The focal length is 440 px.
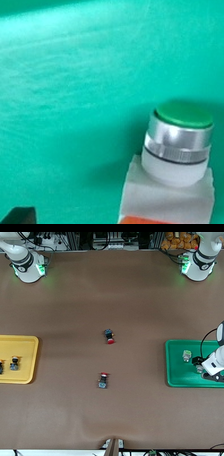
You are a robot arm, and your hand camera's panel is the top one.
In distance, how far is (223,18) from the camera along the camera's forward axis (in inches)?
7.04

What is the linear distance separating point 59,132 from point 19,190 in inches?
1.39

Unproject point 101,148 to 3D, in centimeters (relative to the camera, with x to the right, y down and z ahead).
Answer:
(-0.4, 1.6, 20.7)

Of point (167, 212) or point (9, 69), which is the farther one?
point (9, 69)

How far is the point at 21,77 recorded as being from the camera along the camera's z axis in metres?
0.202

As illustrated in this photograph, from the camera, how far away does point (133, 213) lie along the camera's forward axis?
180 mm

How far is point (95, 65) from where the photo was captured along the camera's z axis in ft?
0.639

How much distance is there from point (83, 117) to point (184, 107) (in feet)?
0.153

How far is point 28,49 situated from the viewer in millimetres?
197

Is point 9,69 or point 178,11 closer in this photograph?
point 178,11

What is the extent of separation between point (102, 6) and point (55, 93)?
4.5 cm

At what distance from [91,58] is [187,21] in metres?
0.045

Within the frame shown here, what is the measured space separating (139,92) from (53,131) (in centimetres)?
4.4

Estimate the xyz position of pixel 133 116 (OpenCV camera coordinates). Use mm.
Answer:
(10, 2, 199)

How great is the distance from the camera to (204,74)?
0.617 ft

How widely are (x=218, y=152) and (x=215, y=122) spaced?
0.56 inches

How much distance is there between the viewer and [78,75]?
198 millimetres

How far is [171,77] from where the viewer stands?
0.627 feet

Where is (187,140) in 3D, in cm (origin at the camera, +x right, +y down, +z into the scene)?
(2.9, 1.1, 17.0)

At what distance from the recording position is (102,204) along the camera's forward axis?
0.216m
